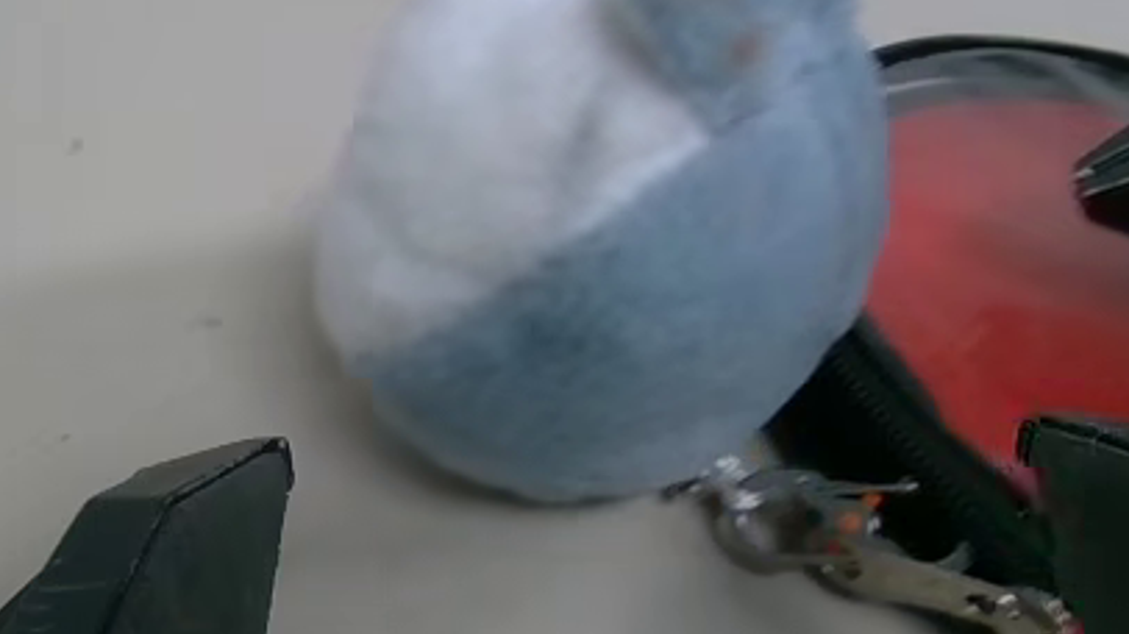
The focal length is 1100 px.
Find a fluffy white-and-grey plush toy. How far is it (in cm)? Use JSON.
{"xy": [602, 223], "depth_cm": 11.7}
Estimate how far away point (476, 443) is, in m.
0.135
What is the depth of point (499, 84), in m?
0.121
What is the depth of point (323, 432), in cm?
15.9
